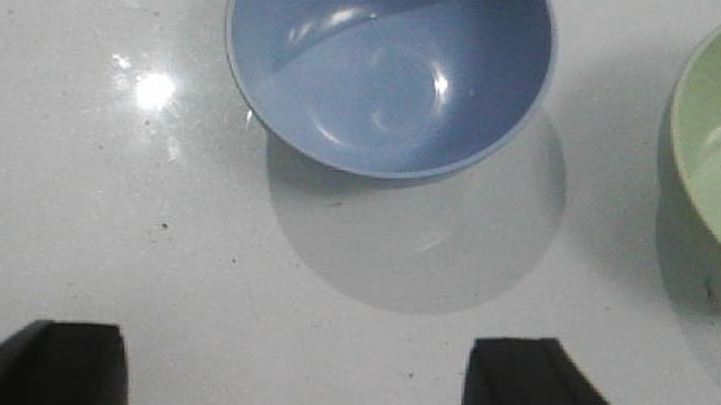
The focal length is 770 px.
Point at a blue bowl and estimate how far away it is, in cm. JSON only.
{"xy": [389, 24], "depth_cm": 36.9}
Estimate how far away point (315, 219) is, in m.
0.342
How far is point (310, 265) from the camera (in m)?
0.334
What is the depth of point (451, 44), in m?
0.362
